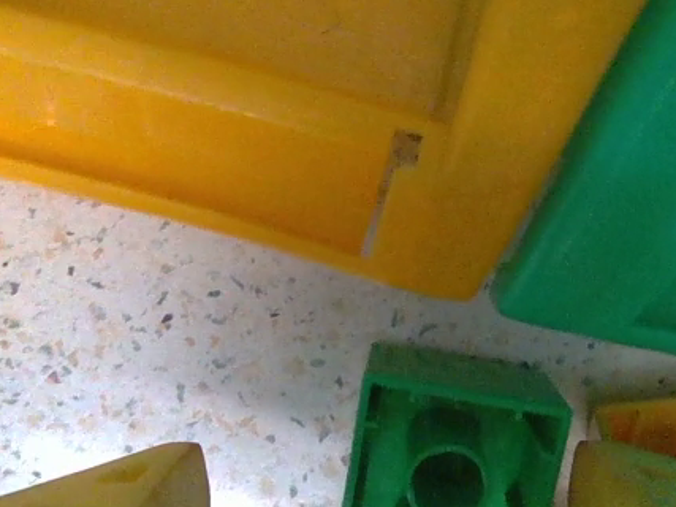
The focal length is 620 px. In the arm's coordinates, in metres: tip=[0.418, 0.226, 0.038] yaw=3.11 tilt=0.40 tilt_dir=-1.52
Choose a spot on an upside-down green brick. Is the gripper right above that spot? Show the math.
Upside-down green brick: at (444, 491)
Where the gripper would land: (389, 456)
Gap right in the image ≈ 0.008 m
Gap up in the image ≈ -0.006 m
Image right, in the arm's axes = (cos(yaw), sin(yaw)) = (cos(3.11), sin(3.11)) = (-1.000, 0.032)
Image up, in the arm's axes = (-sin(yaw), cos(yaw)) = (-0.032, -1.000)
Move = gap right · image right + gap up · image up = 0.008 · (-1.000, 0.032) + (-0.006) · (-0.032, -1.000) = (-0.008, 0.006) m
Target = tip + move = (0.418, 0.226) + (-0.008, 0.006) = (0.410, 0.232) m
Distance to move = √((-0.008)² + 0.006²) = 0.010 m
Lined up (within 0.02 m)? 0.010 < 0.02, so yes
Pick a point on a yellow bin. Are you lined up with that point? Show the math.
Yellow bin: at (187, 0)
Where the gripper would land: (389, 456)
Gap right in the image ≈ -0.034 m
Gap up in the image ≈ 0.076 m
Image right, in the arm's axes = (cos(yaw), sin(yaw)) = (cos(3.11), sin(3.11)) = (-1.000, 0.032)
Image up, in the arm's axes = (-sin(yaw), cos(yaw)) = (-0.032, -1.000)
Move = gap right · image right + gap up · image up = -0.034 · (-1.000, 0.032) + 0.076 · (-0.032, -1.000) = (0.032, -0.077) m
Target = tip + move = (0.418, 0.226) + (0.032, -0.077) = (0.450, 0.149) m
Distance to move = √(0.032² + (-0.077)²) = 0.083 m
Lined up (within 0.02 m)? 0.083 ≥ 0.02, so no
